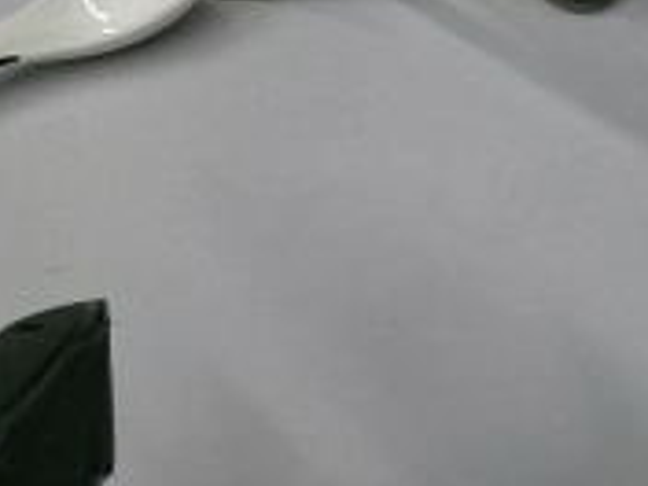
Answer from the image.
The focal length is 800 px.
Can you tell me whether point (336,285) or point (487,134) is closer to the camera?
point (336,285)
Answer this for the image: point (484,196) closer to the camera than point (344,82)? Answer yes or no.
yes
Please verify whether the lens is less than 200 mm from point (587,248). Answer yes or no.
yes
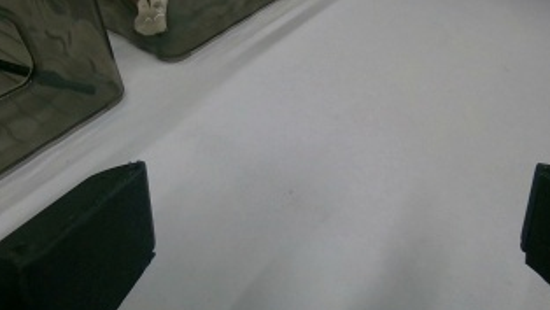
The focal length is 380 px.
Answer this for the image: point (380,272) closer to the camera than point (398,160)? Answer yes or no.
yes
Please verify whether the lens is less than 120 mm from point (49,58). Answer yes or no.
no
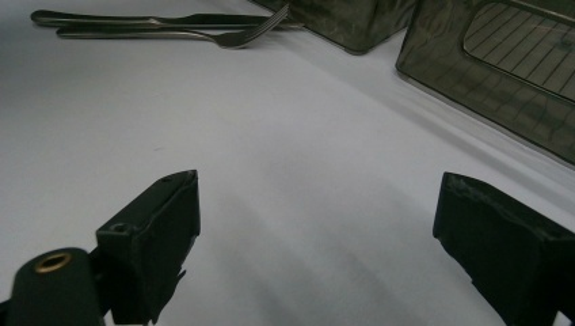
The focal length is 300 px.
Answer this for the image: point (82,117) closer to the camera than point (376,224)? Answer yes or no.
no
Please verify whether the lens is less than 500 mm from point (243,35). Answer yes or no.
yes
